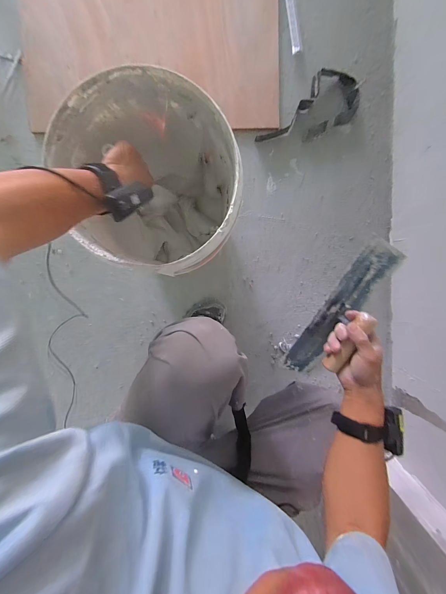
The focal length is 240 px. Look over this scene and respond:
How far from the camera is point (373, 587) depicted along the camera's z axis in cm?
25.9

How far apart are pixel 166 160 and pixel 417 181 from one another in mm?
671

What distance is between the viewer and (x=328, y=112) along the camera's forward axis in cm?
70.7

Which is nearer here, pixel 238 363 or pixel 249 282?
pixel 238 363

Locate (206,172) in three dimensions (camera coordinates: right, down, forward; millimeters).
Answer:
(-40, -293, 574)

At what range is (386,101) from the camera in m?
0.722

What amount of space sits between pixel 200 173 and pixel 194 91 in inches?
8.19

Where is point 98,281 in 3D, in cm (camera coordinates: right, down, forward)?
(-37.8, -4.6, 73.7)

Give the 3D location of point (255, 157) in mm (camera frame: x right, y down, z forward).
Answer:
(96, -417, 726)

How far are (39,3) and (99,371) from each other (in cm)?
103.9

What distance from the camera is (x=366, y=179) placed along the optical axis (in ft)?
2.472

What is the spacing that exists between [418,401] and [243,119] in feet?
3.141

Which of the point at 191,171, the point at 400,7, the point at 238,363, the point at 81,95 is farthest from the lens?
the point at 400,7

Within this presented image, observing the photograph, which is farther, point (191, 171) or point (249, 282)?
point (249, 282)

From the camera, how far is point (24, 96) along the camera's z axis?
0.684 metres

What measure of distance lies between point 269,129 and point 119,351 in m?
0.807

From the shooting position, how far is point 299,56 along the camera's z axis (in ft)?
2.339

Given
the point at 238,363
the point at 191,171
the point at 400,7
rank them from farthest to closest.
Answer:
the point at 400,7 → the point at 191,171 → the point at 238,363

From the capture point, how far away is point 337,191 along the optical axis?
757 mm

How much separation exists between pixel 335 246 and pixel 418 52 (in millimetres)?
522

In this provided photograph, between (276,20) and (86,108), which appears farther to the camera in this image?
(276,20)

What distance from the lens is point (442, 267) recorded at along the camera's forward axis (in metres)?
0.591

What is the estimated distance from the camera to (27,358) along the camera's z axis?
0.173 metres
